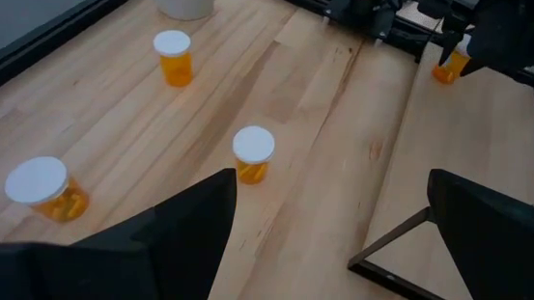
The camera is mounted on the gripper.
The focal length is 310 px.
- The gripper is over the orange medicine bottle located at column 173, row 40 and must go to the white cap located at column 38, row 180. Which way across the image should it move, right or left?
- Left
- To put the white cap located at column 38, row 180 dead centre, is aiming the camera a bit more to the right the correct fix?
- No
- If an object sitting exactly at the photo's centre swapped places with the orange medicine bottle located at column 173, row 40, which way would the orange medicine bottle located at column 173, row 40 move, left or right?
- Right
